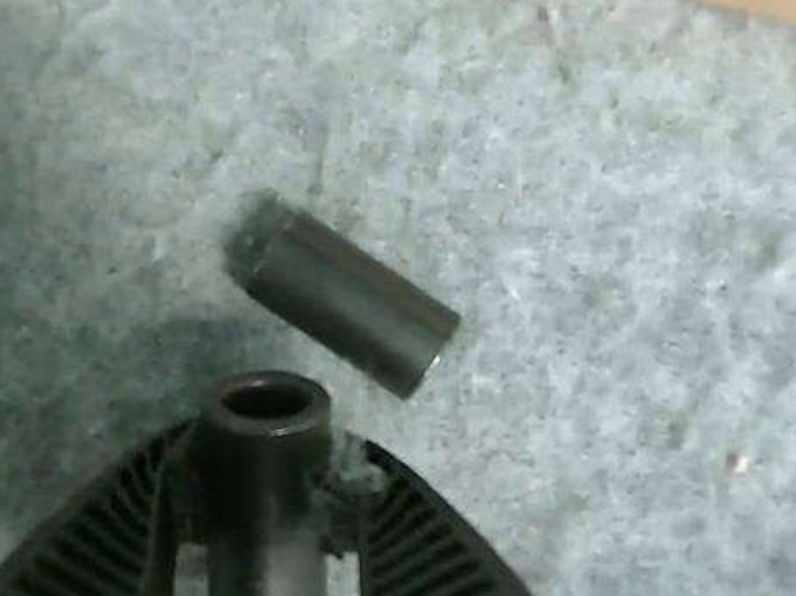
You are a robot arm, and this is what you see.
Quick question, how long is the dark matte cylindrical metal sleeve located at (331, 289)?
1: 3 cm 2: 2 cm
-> 1
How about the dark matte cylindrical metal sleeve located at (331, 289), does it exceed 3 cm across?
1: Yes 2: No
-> 2
